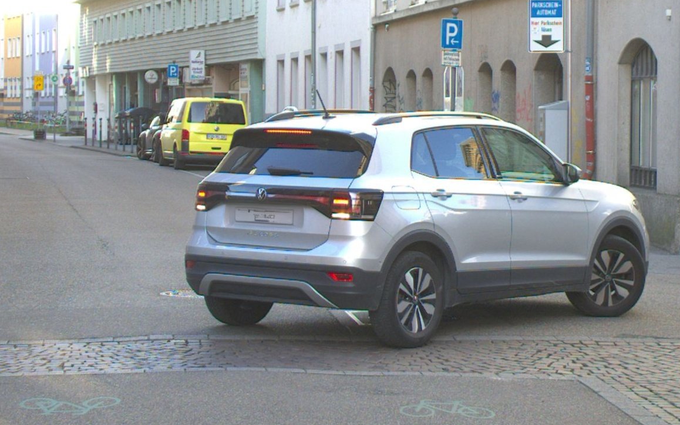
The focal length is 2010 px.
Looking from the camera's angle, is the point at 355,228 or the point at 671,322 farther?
the point at 671,322

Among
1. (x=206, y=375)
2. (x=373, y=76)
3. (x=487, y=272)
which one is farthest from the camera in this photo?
(x=373, y=76)

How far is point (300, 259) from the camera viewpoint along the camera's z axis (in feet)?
44.1

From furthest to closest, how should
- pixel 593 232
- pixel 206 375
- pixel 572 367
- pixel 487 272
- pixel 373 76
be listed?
1. pixel 373 76
2. pixel 593 232
3. pixel 487 272
4. pixel 572 367
5. pixel 206 375

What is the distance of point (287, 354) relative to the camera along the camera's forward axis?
13.3m

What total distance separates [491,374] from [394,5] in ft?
106

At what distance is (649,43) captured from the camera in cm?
2551

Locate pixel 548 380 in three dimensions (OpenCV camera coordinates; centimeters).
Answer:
(127, 102, 1228)

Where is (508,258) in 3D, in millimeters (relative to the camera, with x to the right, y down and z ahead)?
(1185, 321, 14148)

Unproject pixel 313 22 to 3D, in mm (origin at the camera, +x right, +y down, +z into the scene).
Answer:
(-738, -5216, 55540)

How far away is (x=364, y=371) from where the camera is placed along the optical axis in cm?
1259

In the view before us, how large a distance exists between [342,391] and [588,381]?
179 centimetres

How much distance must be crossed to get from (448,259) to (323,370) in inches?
58.8

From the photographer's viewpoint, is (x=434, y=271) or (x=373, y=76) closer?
(x=434, y=271)

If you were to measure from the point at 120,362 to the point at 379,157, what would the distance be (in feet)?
7.29

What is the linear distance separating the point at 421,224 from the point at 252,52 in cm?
5012

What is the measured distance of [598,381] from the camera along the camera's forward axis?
40.9ft

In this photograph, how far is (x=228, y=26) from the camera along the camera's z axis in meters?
66.7

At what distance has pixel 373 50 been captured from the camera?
47.4m

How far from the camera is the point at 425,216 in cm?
1346

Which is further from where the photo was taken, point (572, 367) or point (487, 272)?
point (487, 272)

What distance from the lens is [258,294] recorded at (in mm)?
13793

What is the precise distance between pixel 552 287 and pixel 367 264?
201cm
